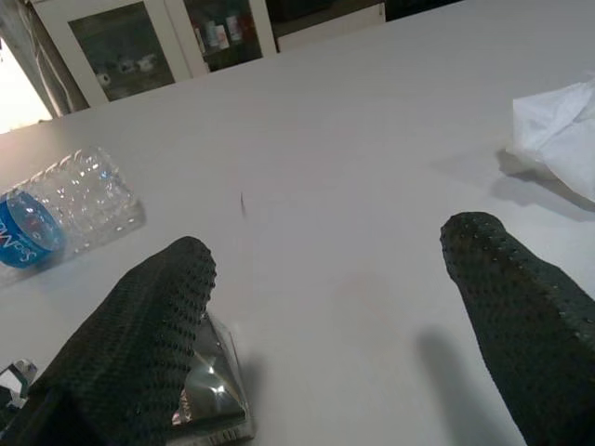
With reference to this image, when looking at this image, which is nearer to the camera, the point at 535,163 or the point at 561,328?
the point at 561,328

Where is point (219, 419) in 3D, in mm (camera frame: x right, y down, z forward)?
(-27, 66, 126)

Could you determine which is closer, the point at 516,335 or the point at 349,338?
the point at 516,335

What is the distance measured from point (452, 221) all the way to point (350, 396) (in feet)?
0.265

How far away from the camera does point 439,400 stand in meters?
0.134

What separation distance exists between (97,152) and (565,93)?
0.952 ft

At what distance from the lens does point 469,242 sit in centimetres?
8.9

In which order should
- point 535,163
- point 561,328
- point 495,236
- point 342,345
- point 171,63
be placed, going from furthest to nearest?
1. point 171,63
2. point 535,163
3. point 342,345
4. point 495,236
5. point 561,328

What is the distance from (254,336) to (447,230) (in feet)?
0.346

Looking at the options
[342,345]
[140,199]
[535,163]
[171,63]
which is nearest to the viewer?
[342,345]

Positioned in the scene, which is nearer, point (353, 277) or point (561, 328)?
point (561, 328)

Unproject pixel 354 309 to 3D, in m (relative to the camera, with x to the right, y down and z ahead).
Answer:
(0.024, 0.040, 0.172)

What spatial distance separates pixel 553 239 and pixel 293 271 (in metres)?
0.127

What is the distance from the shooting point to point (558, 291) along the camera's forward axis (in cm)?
6.5

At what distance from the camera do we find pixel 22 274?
0.826ft

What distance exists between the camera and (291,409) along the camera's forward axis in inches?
5.60

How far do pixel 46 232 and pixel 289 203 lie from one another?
6.33 inches

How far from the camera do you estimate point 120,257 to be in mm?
246

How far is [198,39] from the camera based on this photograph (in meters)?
1.224

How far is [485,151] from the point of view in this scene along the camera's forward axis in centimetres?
25.1

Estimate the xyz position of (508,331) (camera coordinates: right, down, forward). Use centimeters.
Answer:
(4.0, 2.1, 7.4)

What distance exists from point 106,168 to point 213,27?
1179 mm

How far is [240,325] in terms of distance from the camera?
0.179 meters
